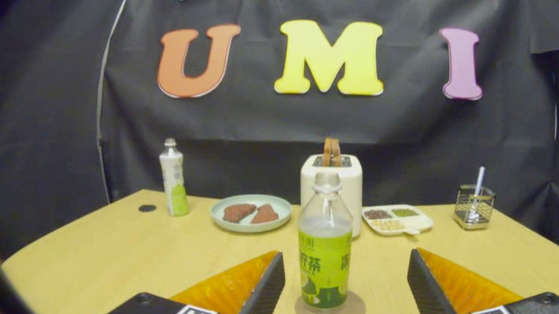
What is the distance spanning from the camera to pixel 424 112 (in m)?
0.69

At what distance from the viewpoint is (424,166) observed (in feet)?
2.35

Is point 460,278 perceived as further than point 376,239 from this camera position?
No

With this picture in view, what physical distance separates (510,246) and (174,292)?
633 mm

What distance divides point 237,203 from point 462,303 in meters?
0.62

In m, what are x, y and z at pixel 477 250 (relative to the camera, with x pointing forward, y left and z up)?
(0.360, -0.372, -0.220)

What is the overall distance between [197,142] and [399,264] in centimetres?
69.0

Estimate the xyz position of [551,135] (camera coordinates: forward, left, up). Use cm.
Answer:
(54.9, -100.9, 9.8)

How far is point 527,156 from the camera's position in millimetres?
607

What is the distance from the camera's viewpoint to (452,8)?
612 millimetres

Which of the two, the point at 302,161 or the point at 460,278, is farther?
the point at 302,161

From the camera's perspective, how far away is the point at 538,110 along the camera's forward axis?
56.4 cm

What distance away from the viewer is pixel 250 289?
0.11 metres

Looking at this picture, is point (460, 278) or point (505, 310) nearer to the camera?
point (505, 310)

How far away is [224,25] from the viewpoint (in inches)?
30.06

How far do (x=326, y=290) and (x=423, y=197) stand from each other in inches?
24.82

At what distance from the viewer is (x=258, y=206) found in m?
0.65

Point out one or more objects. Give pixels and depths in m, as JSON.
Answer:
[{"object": "bottle", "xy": [325, 245], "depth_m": 0.243}, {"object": "coaster", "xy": [330, 312], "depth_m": 0.264}]
